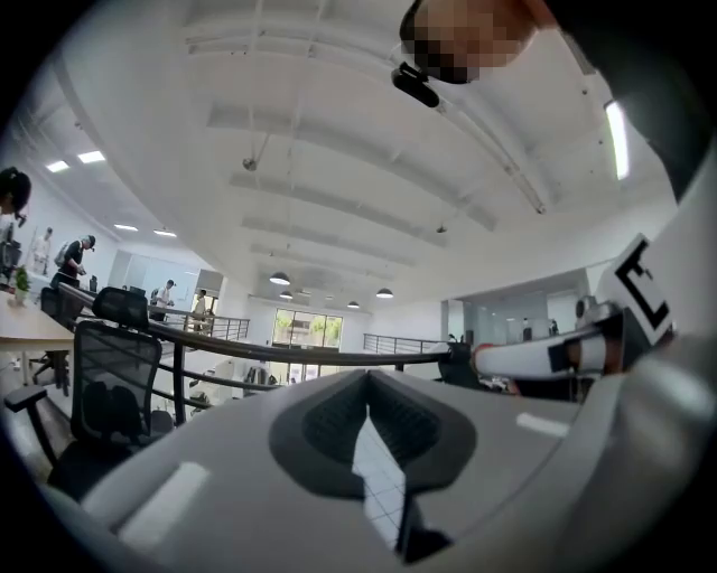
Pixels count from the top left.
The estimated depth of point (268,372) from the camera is 5.88 m.
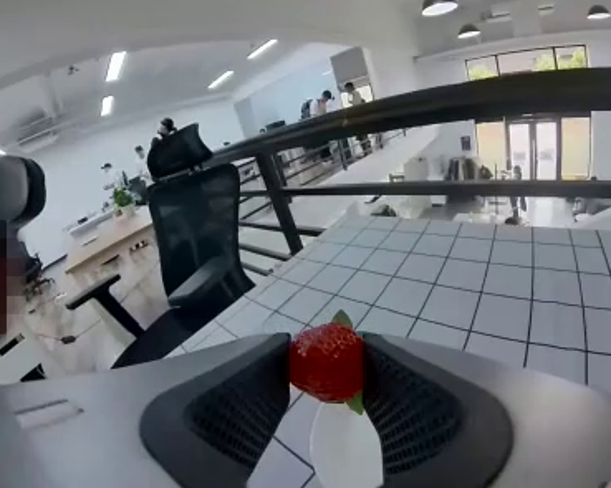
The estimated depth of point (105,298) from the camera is 0.84 m.
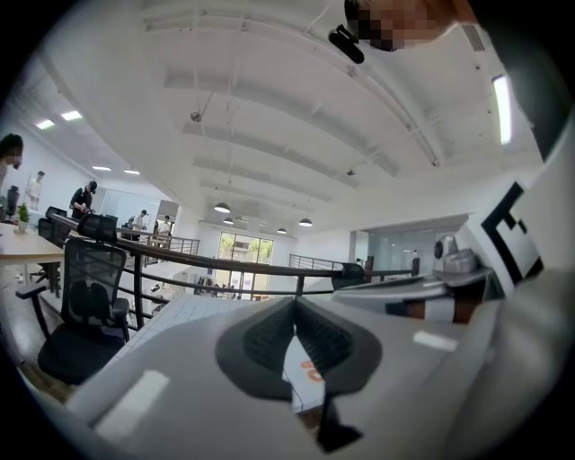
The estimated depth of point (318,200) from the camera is 5.76 m.
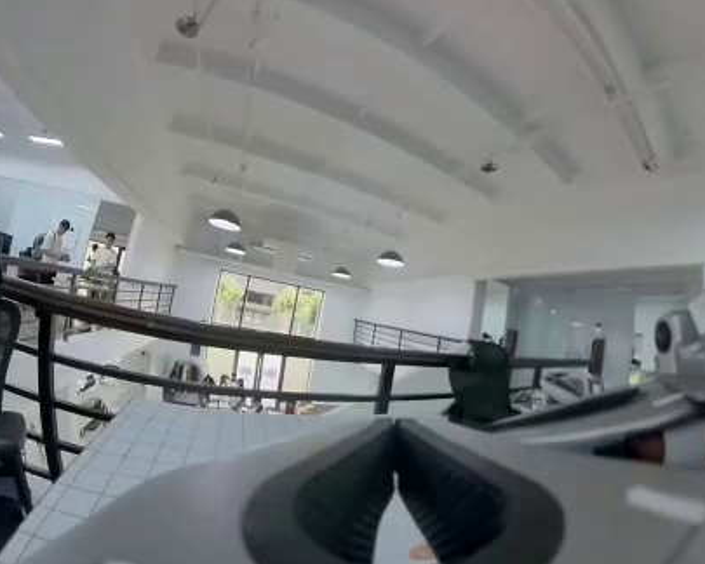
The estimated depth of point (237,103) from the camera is 3.24 m.
